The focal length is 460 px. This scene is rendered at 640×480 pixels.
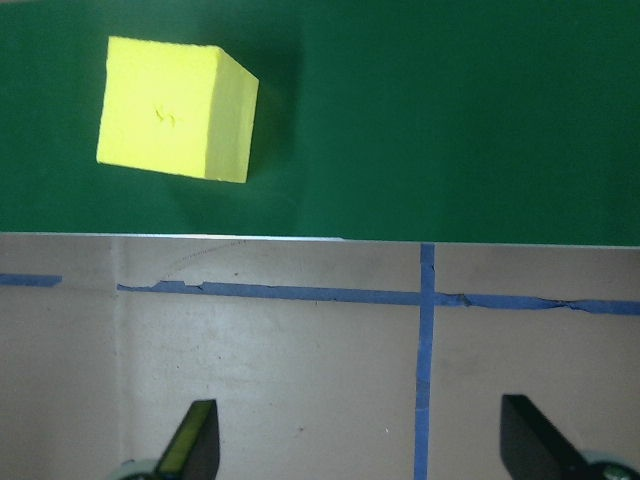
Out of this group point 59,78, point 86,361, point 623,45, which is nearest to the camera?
point 623,45

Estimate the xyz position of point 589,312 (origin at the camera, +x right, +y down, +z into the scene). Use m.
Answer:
(0.189, 0.052, 0.328)

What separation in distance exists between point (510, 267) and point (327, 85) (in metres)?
0.184

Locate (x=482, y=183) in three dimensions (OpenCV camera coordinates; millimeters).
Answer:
(91, -32, 265)

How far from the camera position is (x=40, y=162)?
1.001ft

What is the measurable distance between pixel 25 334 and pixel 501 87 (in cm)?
42.8

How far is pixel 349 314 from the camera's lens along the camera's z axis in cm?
35.7

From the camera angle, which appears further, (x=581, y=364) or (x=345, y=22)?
(x=581, y=364)

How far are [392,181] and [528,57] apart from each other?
0.327ft

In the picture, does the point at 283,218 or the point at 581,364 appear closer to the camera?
the point at 283,218

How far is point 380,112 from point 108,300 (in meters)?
0.277

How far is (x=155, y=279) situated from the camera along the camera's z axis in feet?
1.253

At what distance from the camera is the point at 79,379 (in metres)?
0.404

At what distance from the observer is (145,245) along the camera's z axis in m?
0.380

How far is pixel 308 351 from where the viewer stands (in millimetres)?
366

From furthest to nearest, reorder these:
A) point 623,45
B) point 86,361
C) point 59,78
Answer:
point 86,361 → point 59,78 → point 623,45

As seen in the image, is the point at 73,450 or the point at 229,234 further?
the point at 73,450

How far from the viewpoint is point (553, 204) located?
0.259m

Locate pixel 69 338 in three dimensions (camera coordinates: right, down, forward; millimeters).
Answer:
(-221, 86, 401)

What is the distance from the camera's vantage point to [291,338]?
0.367 meters

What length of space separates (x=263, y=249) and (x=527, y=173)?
0.197 meters

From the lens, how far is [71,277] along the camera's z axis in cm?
39.4

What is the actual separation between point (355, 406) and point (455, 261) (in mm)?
138
